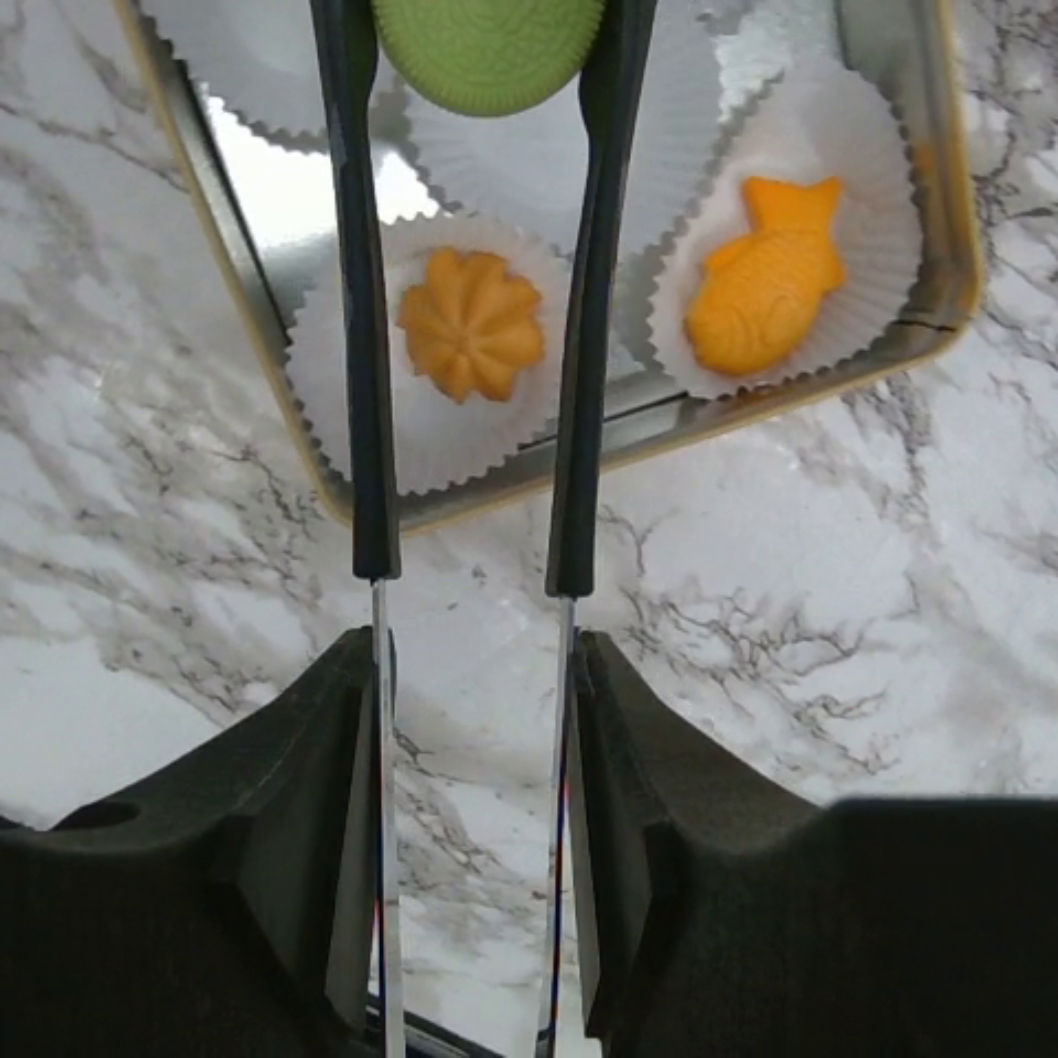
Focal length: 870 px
### What is the distance between the orange flower cookie @ x=470, y=325 and the orange fish cookie @ x=763, y=274, measured point to point? Report lengths in inches.
Approximately 3.4 in.

### Which is closer to where the photo was taken from, the green round cookie @ x=490, y=34 or the orange fish cookie @ x=763, y=274?
The green round cookie.

### Tell me the width of the orange flower cookie @ x=470, y=325 in the real world. Report lengths in inches.
Approximately 1.6 in.

